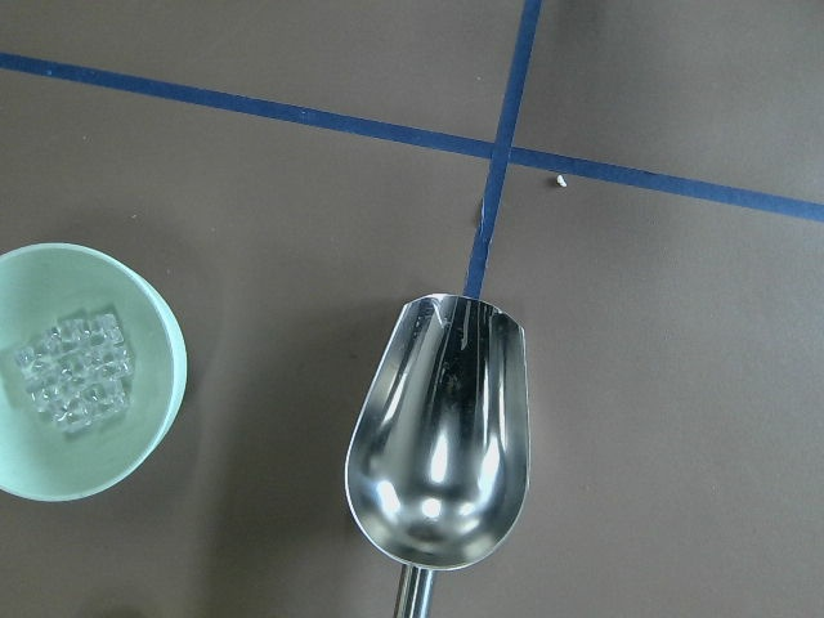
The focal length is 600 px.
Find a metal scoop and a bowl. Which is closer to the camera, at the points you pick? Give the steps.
Metal scoop: at (439, 447), depth ≈ 32.6 cm
Bowl: at (53, 282), depth ≈ 36.3 cm
Compare the depths: 32.6 < 36.3
Closer: metal scoop
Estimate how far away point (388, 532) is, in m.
0.31
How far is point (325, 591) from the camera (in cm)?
35.7
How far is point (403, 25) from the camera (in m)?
0.36
